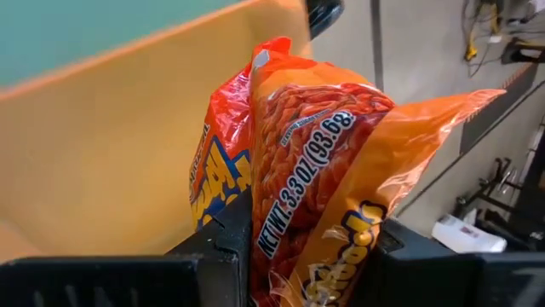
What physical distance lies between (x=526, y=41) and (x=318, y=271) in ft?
12.009

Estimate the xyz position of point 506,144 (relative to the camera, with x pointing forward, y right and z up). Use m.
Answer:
(3.747, 3.186, 0.125)

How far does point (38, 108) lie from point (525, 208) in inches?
201.47

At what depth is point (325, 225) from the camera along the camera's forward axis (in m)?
0.065

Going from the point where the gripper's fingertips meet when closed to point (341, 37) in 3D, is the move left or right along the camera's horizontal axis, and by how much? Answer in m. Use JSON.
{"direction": "right", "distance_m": 0.361}

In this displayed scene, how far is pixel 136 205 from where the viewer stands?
0.247 metres

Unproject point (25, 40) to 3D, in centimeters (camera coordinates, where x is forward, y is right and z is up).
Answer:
(17.0, -15.1, 6.9)

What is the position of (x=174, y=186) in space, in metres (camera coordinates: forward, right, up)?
(0.260, -0.090, -0.030)

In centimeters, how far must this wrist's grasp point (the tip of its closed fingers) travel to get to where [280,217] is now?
3.8

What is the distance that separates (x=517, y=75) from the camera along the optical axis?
119.33 inches

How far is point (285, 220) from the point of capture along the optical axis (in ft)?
0.233

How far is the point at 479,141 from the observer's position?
3180mm

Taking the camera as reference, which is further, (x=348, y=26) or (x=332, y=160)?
(x=348, y=26)

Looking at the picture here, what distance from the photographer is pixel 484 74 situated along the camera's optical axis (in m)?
2.597

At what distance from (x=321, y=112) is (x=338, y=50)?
5.181ft

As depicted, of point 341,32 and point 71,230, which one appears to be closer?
point 71,230

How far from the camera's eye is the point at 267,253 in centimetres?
7.5

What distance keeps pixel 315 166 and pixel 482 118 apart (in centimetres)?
371.7

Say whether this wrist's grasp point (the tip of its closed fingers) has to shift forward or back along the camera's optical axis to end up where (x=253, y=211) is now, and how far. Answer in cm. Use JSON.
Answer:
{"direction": "back", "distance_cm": 3.0}

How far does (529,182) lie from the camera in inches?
158.41

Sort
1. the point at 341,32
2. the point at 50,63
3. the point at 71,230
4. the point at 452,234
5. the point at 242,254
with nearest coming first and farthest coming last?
the point at 242,254, the point at 50,63, the point at 71,230, the point at 341,32, the point at 452,234

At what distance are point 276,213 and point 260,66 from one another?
0.061 metres

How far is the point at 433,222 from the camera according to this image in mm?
3372

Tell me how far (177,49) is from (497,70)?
137.18 inches

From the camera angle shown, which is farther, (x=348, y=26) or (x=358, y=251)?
(x=348, y=26)

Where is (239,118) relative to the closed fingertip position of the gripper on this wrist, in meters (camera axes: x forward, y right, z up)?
(0.005, -0.024, 0.033)

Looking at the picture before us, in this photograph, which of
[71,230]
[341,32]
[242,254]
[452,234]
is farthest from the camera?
[452,234]
